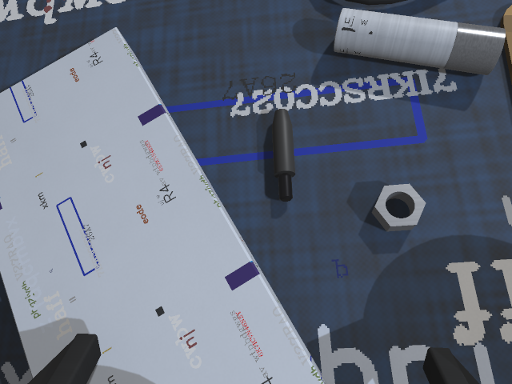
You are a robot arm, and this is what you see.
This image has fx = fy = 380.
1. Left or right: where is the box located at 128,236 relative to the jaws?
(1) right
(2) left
(2) left
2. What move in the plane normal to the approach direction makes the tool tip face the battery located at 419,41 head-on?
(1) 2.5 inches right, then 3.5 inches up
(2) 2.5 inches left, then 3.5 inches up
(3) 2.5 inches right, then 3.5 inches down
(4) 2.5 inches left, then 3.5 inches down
(1) 2.5 inches right, then 3.5 inches up
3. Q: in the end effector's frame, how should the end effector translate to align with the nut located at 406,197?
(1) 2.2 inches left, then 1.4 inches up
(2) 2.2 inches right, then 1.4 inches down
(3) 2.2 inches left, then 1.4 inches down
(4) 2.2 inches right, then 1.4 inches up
(4) 2.2 inches right, then 1.4 inches up
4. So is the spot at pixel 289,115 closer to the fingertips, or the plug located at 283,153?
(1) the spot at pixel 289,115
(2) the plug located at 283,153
(2) the plug located at 283,153
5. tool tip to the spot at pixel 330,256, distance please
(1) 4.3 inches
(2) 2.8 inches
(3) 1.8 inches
(3) 1.8 inches
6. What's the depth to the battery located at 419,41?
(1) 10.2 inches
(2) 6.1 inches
(2) 6.1 inches
